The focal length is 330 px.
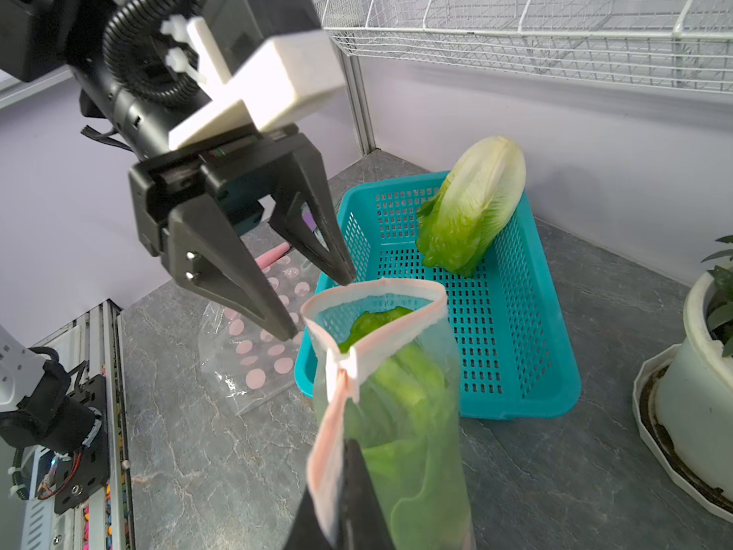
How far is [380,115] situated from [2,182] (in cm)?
75.2

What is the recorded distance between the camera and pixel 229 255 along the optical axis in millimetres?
152

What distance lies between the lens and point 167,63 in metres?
0.150

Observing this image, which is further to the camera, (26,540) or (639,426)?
(26,540)

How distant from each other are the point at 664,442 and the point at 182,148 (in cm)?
46.1

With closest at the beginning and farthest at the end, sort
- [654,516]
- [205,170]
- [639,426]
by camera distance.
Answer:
[205,170], [654,516], [639,426]

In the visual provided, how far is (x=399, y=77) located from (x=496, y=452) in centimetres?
64.8

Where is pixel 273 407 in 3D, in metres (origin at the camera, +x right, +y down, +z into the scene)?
(-0.130, 0.171, 0.448)

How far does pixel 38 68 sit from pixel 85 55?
0.022 meters

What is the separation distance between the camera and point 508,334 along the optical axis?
0.435 m

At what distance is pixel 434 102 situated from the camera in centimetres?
64.9

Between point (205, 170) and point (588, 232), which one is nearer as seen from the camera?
point (205, 170)

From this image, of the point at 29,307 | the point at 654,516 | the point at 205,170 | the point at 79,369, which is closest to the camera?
the point at 205,170

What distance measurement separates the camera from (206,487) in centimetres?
39.7

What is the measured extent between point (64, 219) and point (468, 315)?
744mm

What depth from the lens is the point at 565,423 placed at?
0.373 m

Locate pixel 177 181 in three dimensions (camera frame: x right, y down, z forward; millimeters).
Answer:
(-89, -41, 147)

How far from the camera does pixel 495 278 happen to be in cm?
49.9

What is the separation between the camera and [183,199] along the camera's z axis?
15.3 cm

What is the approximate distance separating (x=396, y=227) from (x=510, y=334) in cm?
24.9

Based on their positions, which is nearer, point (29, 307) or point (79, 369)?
point (79, 369)

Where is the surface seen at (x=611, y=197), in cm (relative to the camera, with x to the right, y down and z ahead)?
(32.6, -9.7, 48.1)

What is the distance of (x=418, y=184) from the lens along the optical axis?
0.549m
